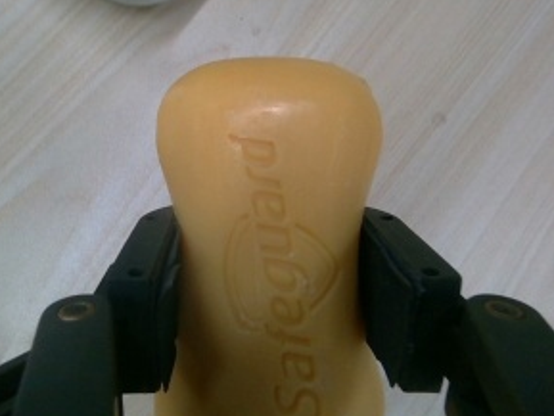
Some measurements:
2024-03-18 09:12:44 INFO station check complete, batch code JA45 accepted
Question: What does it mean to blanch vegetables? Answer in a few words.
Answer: Boil briefly, then cool in ice water

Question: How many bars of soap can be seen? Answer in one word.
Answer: One

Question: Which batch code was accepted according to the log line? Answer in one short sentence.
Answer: The accepted batch code was JA45.

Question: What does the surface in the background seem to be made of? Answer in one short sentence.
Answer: It seems to be made of pale wood or a wood-look material.

Question: What's the distance between pixel 439,171 and the orange soap bar at 267,250? Answer in metres. Digits only.
Answer: 0.124

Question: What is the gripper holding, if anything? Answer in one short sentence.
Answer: The gripper is holding an orange bar of soap.

